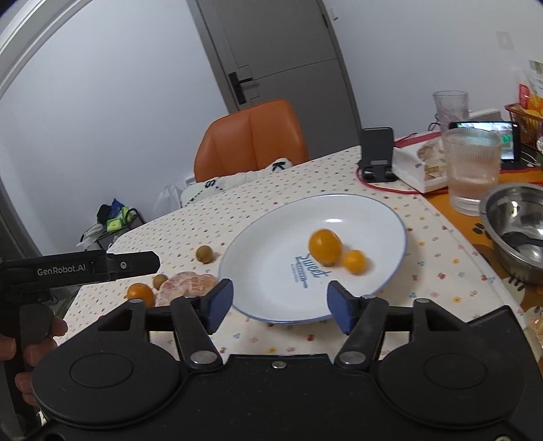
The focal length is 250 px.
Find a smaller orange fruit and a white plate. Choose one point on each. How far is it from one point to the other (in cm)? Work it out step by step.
Smaller orange fruit: at (354, 261), depth: about 24.6 cm
White plate: at (373, 210), depth: about 29.1 cm
Difference in the image plane: about 6.6 cm
Depth difference = 29.1 - 24.6 = 4.5 cm
Straight-line distance = sqrt(difference in the image plane^2 + depth difference^2) = sqrt(6.6^2 + 4.5^2) = 8.0 cm
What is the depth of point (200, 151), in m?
0.941
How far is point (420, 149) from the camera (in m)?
0.321
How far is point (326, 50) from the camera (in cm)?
145.4
